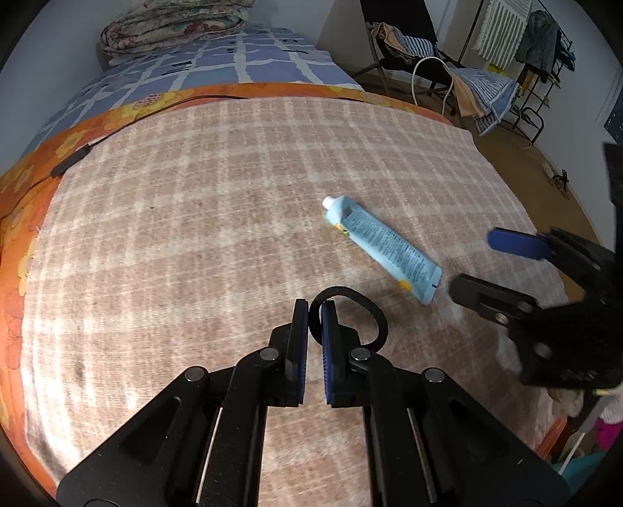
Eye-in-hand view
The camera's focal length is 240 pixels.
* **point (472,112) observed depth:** 63.4 cm
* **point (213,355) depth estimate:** 11.8 cm
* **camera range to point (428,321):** 15.0 cm
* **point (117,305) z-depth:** 11.8 cm
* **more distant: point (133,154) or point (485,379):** Point (133,154)
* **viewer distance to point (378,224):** 17.8 cm
